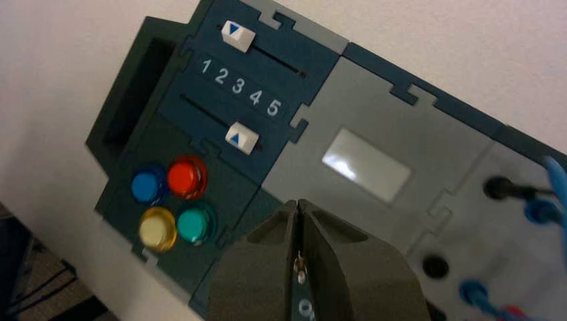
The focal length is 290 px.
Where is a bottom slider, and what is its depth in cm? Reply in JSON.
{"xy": [241, 138], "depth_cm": 17.9}
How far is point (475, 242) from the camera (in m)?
0.158
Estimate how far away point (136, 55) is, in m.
0.216
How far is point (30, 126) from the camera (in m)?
0.370
